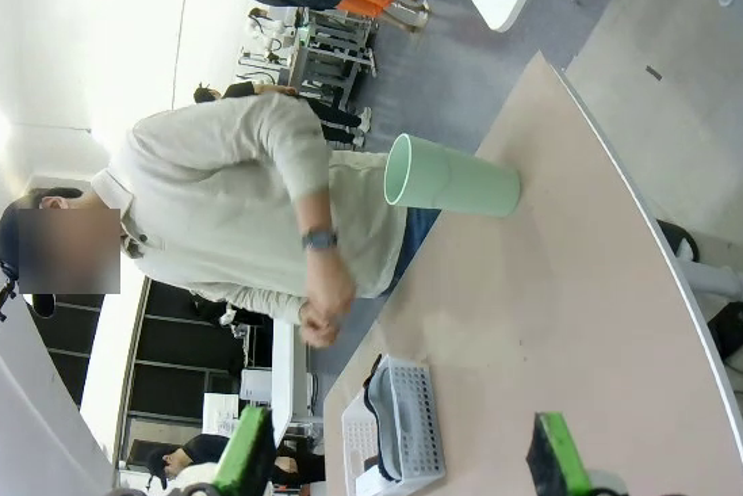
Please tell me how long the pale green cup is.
17.2 centimetres
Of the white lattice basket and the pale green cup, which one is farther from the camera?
The white lattice basket
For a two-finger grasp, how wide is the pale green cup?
7.2 centimetres
